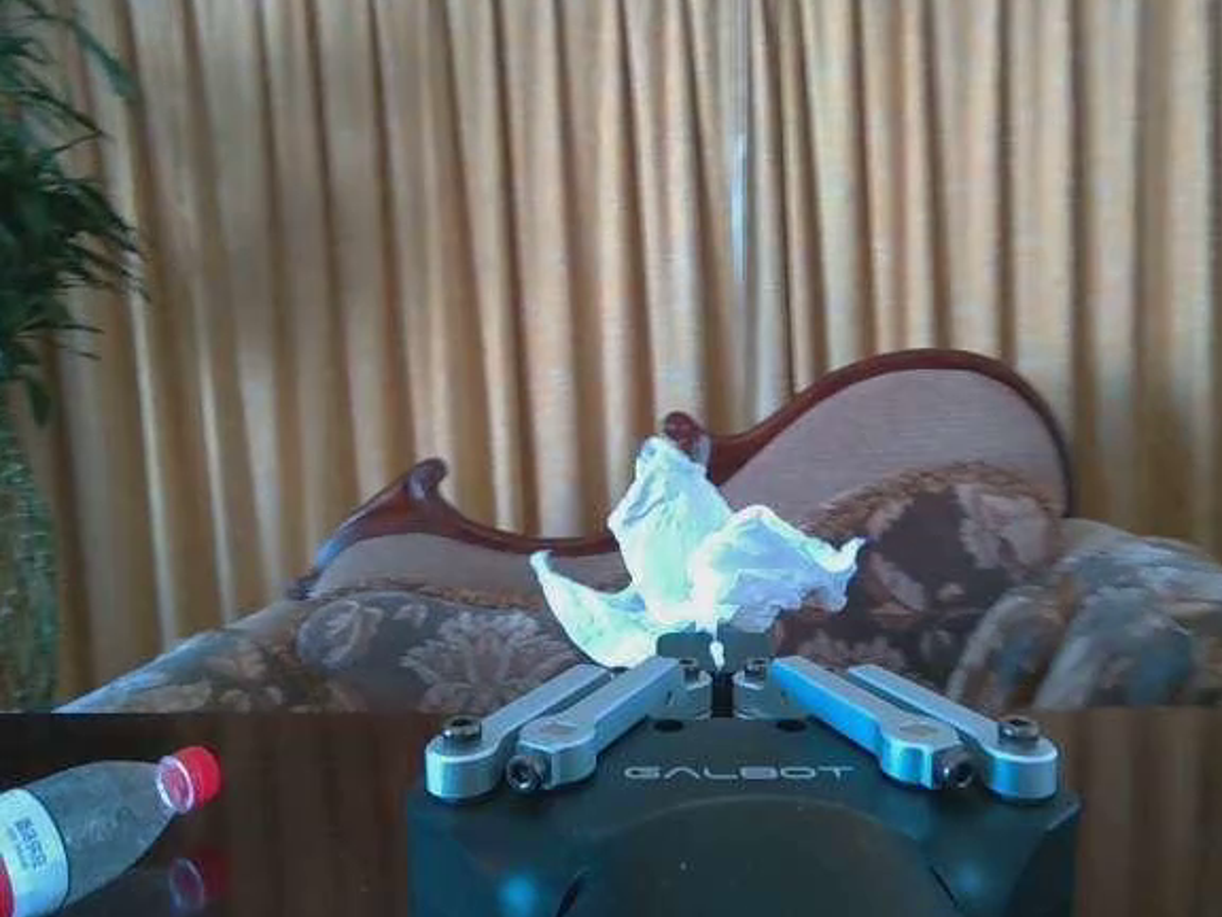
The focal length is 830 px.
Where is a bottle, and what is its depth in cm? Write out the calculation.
Pixel: (75, 835)
Opposite edges: (65, 771), (122, 875)
Size in the image = √((122 − 65)² + (875 − 771)²) = 119 px
Actual size ≈ 6.0 cm
Distance from the camera = focal length × actual size / size in the image = 830 × 6.0 / 119 = 41.8 cm
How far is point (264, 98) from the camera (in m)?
2.332
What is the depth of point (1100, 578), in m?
1.337
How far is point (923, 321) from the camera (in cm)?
226.0
